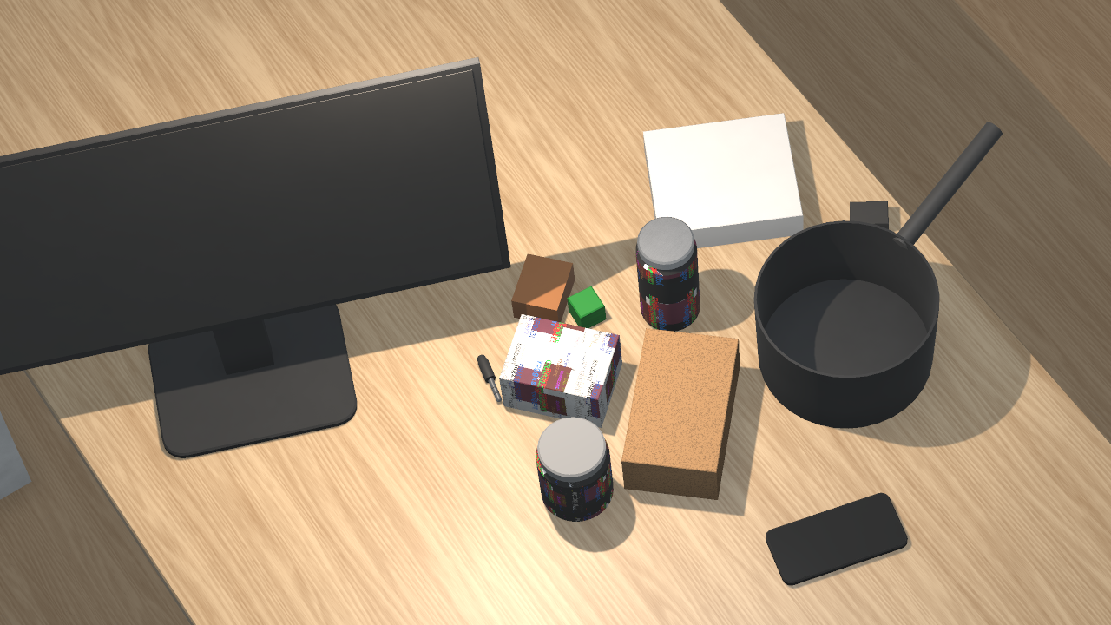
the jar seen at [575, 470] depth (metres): 3.25
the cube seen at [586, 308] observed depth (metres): 3.44
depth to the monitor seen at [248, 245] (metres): 3.23
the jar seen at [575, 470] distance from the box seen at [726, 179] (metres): 0.44
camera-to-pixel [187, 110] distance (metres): 3.66
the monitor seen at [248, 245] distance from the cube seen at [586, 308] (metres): 0.42
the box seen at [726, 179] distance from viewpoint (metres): 3.51
